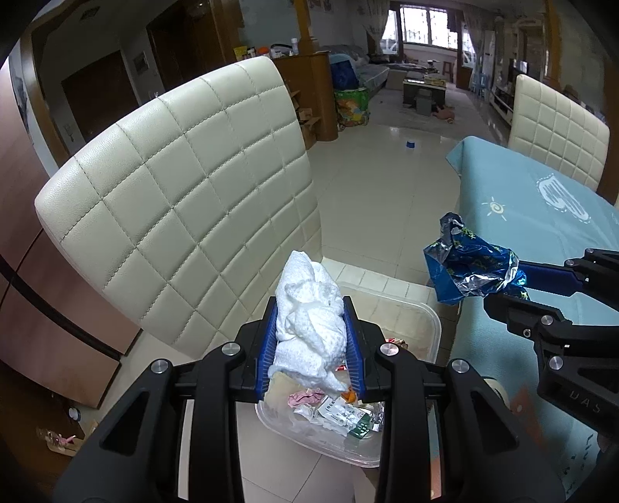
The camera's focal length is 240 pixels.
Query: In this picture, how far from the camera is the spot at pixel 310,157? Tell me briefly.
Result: Roughly 6.3 feet from the viewpoint.
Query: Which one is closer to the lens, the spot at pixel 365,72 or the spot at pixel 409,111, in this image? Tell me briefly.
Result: The spot at pixel 409,111, I think.
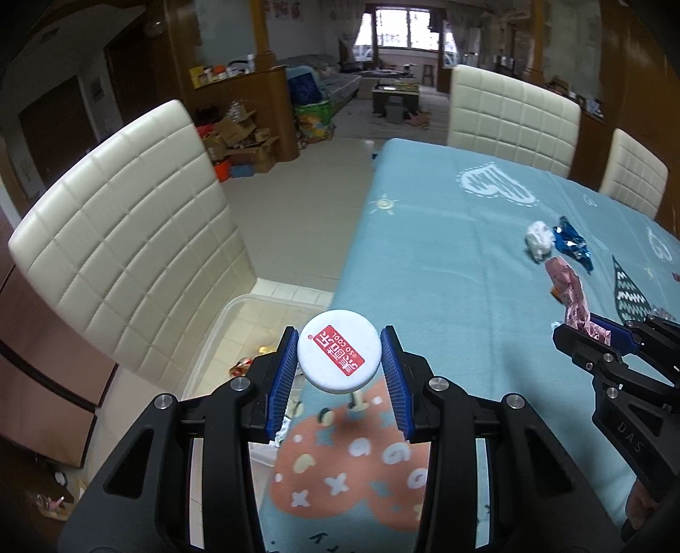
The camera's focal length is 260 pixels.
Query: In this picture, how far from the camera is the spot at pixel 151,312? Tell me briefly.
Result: Roughly 1.2 feet from the viewpoint.
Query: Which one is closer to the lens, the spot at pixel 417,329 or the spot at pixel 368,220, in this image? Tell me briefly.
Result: The spot at pixel 417,329, I think.
